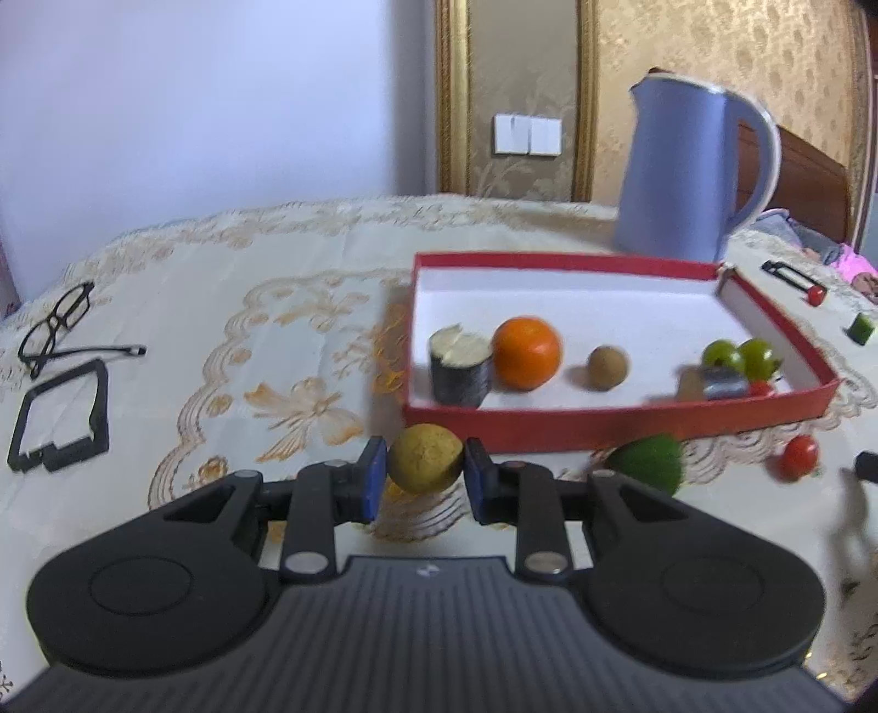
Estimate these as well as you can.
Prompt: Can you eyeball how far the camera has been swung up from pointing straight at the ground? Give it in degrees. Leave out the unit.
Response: 55

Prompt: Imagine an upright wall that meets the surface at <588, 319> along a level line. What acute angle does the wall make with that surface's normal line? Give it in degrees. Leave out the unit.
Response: 1

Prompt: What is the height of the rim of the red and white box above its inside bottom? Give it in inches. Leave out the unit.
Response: 1.2

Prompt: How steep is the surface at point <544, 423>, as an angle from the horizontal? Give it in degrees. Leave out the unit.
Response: 88

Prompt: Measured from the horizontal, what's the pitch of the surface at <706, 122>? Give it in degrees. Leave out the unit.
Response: 84

